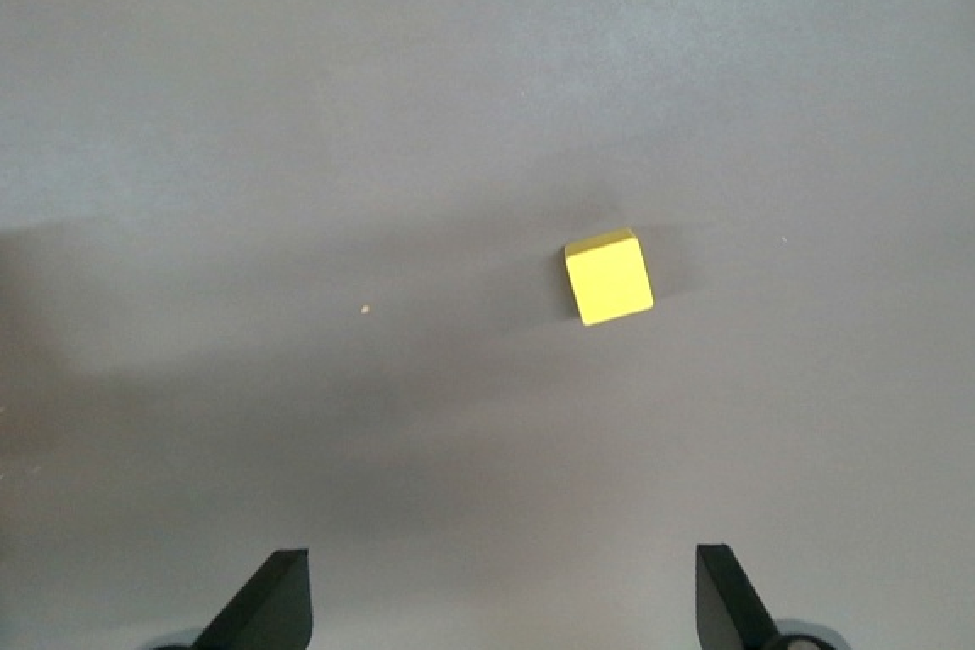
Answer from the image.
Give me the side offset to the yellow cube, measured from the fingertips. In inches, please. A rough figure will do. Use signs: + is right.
2
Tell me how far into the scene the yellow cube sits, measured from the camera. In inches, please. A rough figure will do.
18
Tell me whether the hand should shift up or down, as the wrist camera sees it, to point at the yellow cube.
up
